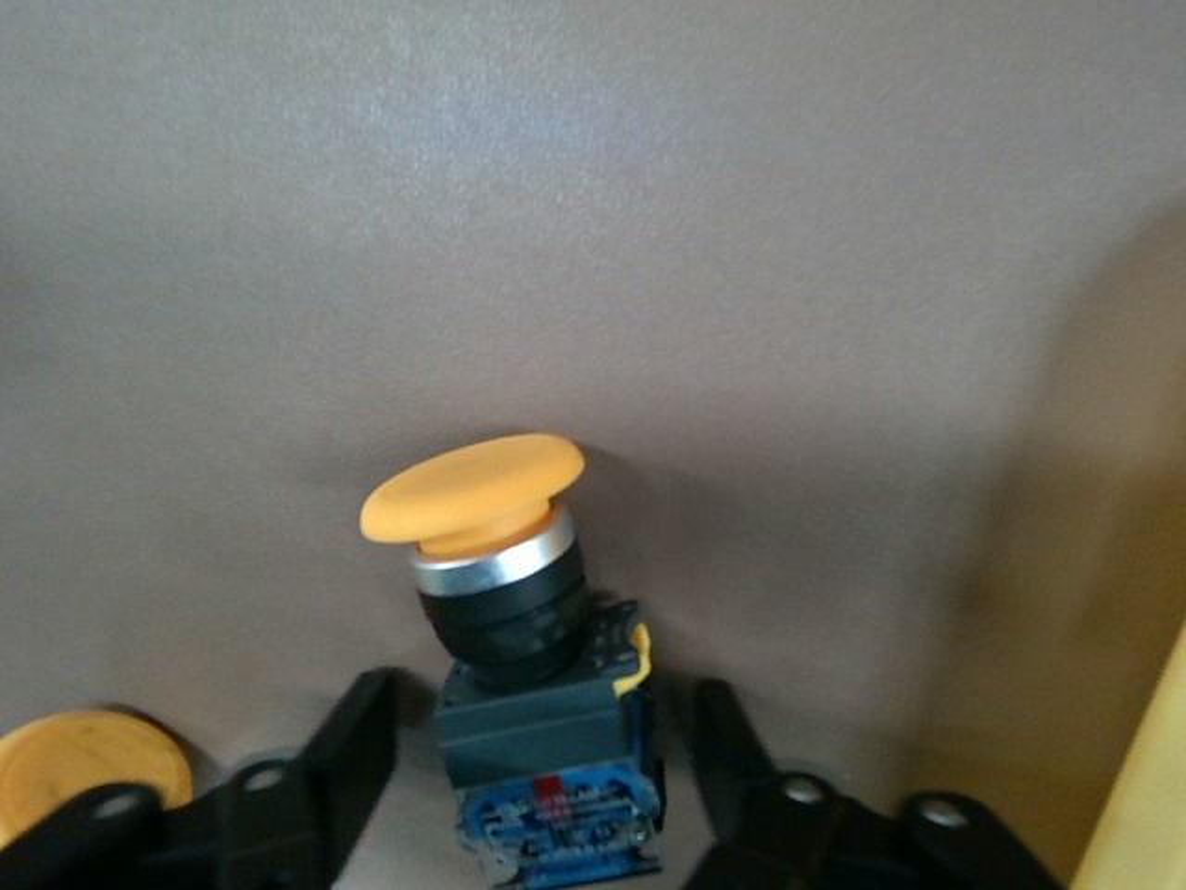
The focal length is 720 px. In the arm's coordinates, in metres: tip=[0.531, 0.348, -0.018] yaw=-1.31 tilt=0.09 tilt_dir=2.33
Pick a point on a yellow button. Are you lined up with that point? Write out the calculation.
Yellow button: at (479, 499)
Where the gripper would land: (550, 709)
Offset right in the picture ≈ -0.004 m
Offset up in the picture ≈ 0.059 m
Picture right, in the arm's axes = (cos(yaw), sin(yaw)) = (cos(-1.31), sin(-1.31)) = (0.258, -0.966)
Picture up, in the arm's axes = (-sin(yaw), cos(yaw)) = (0.966, 0.258)
Move = offset right × picture right + offset up × picture up = -0.004 × (0.258, -0.966) + 0.059 × (0.966, 0.258) = (0.056, 0.019) m
Target = tip + move = (0.531, 0.348) + (0.056, 0.019) = (0.587, 0.367) m
Distance to move = √(0.056² + 0.019²) = 0.059 m
Lined up (within 0.02 m)? 0.059 ≥ 0.02, so no
